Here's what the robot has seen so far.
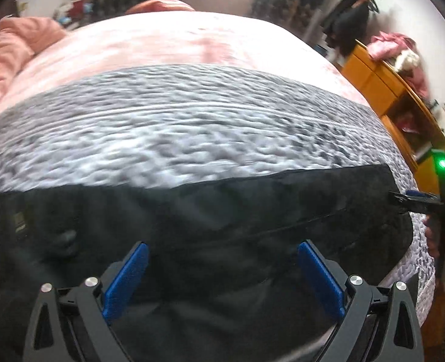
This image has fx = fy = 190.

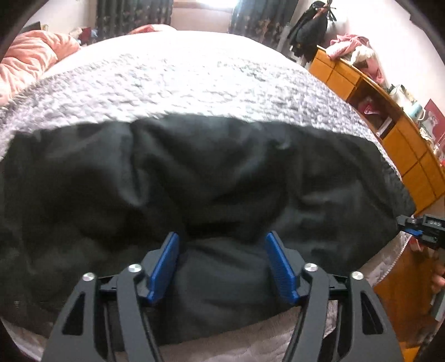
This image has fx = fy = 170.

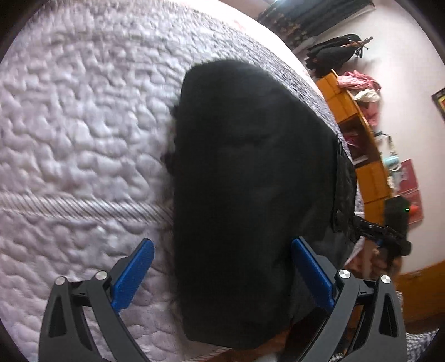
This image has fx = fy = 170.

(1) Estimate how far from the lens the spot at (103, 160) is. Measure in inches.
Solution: 4.9 inches
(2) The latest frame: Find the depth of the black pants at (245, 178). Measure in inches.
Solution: 4.7 inches
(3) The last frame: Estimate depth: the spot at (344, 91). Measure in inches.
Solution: 59.0 inches
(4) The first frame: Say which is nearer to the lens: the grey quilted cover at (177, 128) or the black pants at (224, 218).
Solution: the black pants
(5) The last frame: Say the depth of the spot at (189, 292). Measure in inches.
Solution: 4.1 inches
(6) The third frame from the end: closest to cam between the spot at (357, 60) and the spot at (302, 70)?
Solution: the spot at (302, 70)
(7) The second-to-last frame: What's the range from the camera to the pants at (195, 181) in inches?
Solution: 5.2 inches
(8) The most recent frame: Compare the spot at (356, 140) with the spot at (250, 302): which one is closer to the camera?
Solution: the spot at (250, 302)
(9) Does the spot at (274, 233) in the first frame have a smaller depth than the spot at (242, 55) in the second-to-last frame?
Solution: yes
